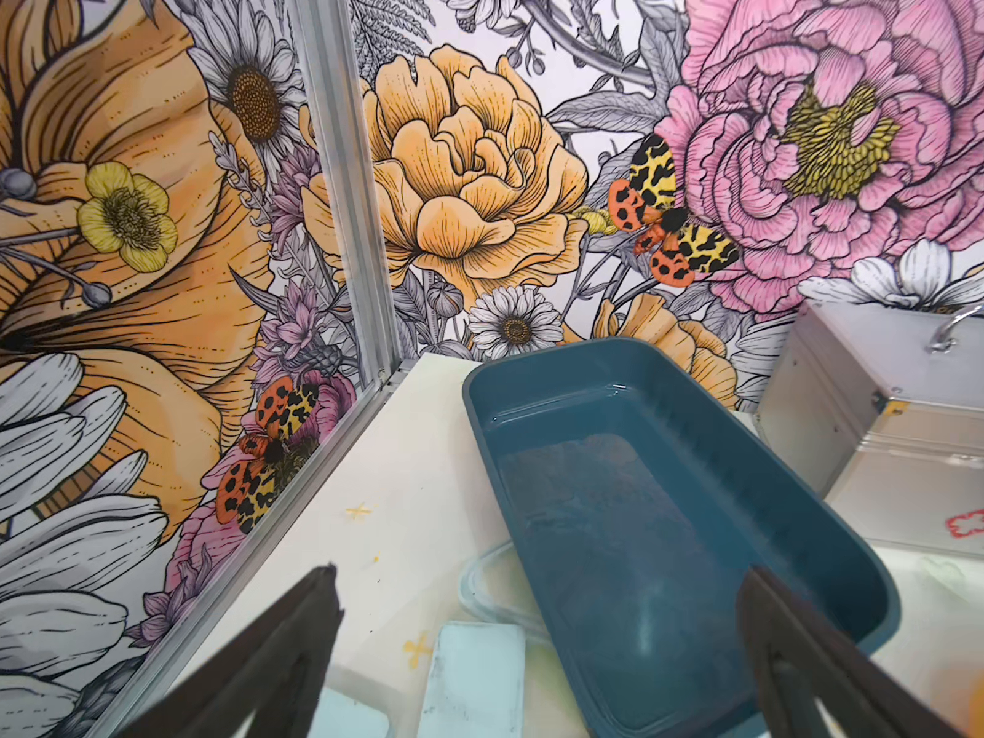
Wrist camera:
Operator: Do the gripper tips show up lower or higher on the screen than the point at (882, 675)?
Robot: higher
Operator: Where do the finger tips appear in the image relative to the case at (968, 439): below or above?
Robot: below
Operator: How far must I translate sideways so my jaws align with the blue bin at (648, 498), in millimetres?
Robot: 106 mm right
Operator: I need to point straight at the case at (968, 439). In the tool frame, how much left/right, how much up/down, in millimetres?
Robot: 326 mm right, 108 mm down
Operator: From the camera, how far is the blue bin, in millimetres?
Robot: 418 mm
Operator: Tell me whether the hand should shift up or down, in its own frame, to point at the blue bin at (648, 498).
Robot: down
